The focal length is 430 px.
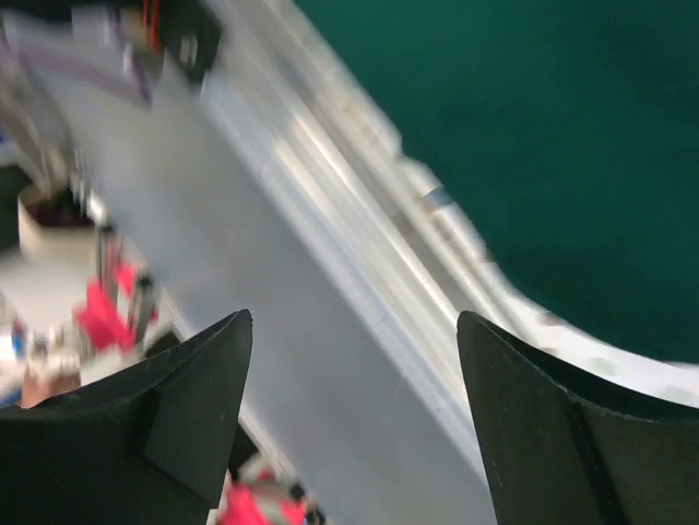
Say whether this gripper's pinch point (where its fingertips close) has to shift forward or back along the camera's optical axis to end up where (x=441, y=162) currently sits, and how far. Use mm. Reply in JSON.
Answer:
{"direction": "forward", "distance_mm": 91}

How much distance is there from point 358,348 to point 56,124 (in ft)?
1.880

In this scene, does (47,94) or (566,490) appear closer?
(566,490)

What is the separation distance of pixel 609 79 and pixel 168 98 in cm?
37.4

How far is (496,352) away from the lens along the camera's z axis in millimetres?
110

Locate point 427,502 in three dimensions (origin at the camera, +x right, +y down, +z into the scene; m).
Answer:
(0.071, 0.238, 0.435)

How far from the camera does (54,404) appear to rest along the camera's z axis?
0.071 meters

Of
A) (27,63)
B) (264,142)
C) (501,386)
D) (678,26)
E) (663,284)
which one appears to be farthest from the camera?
(27,63)

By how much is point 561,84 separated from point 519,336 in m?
0.146

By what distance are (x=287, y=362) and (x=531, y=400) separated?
43.8 cm

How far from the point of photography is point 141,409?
74 millimetres

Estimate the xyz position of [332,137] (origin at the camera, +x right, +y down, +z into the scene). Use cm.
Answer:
(-1.7, -8.9, 28.9)

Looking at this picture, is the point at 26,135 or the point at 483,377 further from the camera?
the point at 26,135

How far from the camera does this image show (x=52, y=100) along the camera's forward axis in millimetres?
608

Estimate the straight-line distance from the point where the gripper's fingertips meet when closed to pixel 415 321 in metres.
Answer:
0.176

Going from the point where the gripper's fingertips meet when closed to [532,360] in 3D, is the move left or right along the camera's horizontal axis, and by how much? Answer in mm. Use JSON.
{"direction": "right", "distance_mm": 41}

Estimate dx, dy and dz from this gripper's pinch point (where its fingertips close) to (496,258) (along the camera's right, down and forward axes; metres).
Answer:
(0.080, -0.024, 0.096)

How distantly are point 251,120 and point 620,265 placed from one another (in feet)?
0.892

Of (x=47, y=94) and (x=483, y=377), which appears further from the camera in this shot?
(x=47, y=94)

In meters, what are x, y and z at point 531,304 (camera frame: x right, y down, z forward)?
(0.100, 0.020, 0.247)

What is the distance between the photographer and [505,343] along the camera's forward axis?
0.110 meters

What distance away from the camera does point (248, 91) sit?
0.322 metres

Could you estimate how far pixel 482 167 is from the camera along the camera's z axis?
225mm

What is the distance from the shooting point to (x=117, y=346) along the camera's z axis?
0.898m

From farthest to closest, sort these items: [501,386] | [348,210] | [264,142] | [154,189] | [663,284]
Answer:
[154,189] → [264,142] → [348,210] → [663,284] → [501,386]

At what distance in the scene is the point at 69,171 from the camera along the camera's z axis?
68.0 cm

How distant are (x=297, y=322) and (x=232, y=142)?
0.183 metres
